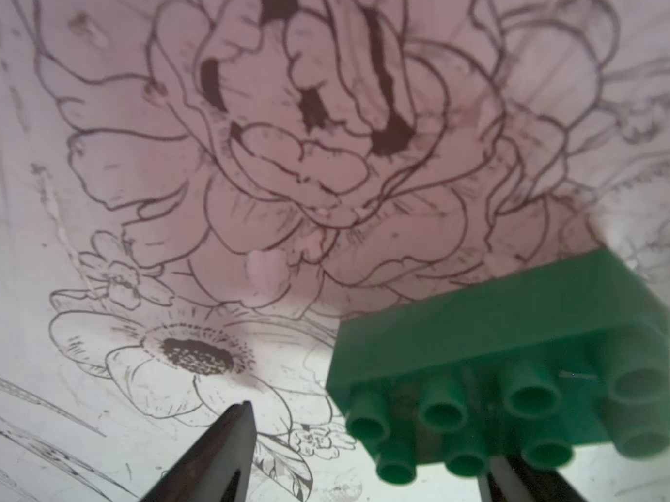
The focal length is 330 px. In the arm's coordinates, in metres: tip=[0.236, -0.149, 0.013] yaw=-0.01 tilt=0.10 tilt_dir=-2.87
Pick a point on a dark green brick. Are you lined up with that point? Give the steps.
Dark green brick: at (499, 352)
Spot straight below the gripper: (369, 404)
Offset right in the picture ≈ 0.027 m
Offset up in the picture ≈ 0.042 m
Picture right, in the arm's axes = (cos(yaw), sin(yaw)) = (cos(-0.01), sin(-0.01)) = (1.000, -0.010)
Picture up, in the arm's axes = (-sin(yaw), cos(yaw)) = (0.010, 1.000)
Move = offset right × picture right + offset up × picture up = 0.027 × (1.000, -0.010) + 0.042 × (0.010, 1.000) = (0.027, 0.042) m
Goal = tip + move = (0.236, -0.149) + (0.027, 0.042) = (0.263, -0.107) m
Length of the move = √(0.027² + 0.042²) = 0.050 m
Lined up (within 0.02 m)? 0.050 ≥ 0.02, so no
